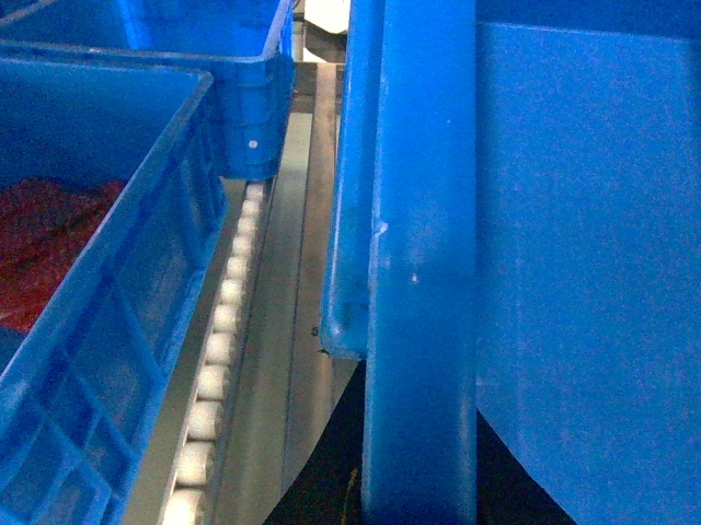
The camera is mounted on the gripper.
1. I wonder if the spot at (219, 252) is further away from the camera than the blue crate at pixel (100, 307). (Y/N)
Y
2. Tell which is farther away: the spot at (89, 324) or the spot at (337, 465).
The spot at (89, 324) lies farther out.
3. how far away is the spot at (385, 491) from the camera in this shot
0.061 meters.
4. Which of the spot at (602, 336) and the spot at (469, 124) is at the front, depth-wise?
the spot at (469, 124)
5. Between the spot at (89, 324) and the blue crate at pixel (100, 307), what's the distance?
It comes to 0.015 meters.
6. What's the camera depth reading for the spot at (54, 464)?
Maybe 0.241 meters.
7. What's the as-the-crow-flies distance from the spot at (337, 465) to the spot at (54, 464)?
About 0.249 meters apart.
